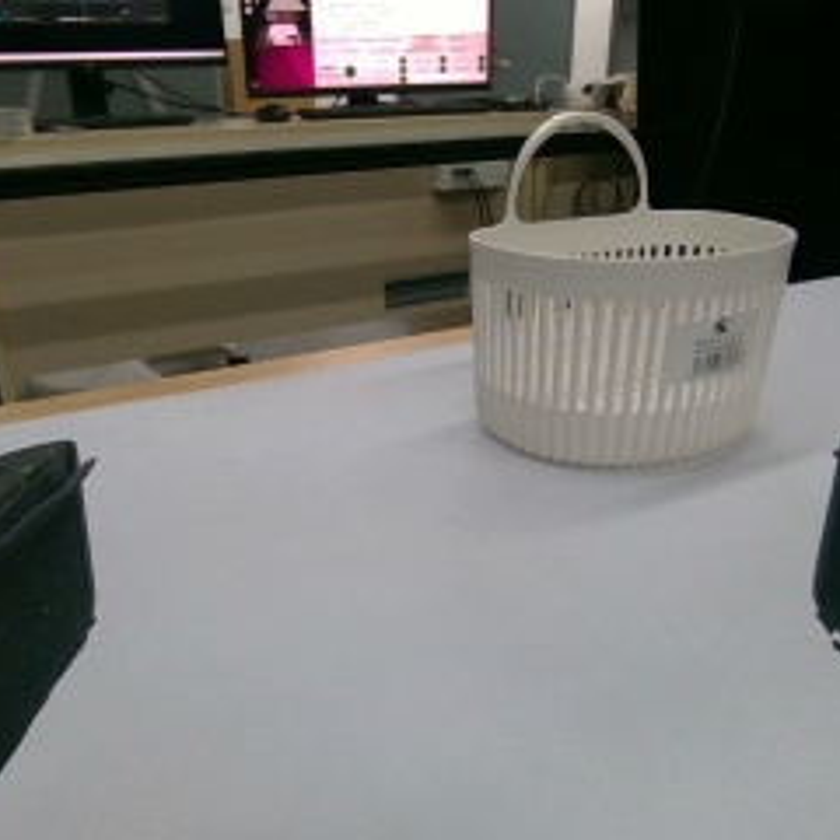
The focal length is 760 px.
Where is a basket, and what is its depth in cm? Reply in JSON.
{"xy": [624, 302], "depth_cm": 32.3}
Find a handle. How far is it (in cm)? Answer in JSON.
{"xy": [575, 117], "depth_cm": 39.9}
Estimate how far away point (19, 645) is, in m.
0.073
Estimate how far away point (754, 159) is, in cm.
119.5
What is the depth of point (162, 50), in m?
1.661
